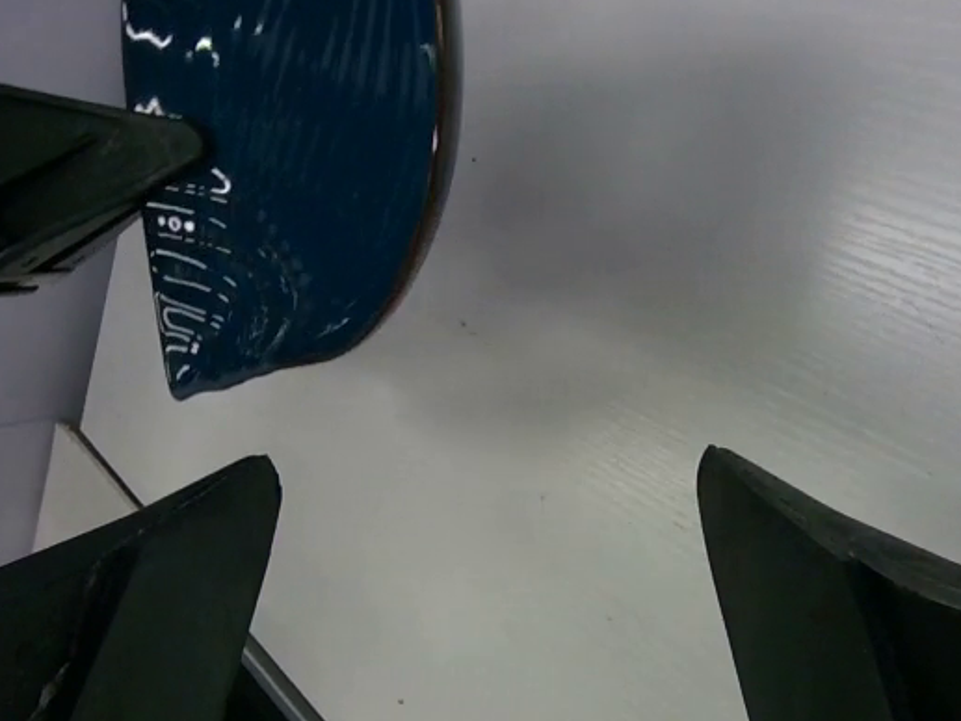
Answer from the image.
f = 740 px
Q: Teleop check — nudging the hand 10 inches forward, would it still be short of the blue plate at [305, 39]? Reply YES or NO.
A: NO.
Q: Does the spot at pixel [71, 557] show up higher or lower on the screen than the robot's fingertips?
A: The spot at pixel [71, 557] is lower in the image.
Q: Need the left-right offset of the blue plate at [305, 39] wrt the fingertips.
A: About 5 centimeters left.
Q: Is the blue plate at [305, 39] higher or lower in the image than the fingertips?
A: In the image, the blue plate at [305, 39] appears higher than the fingertips.
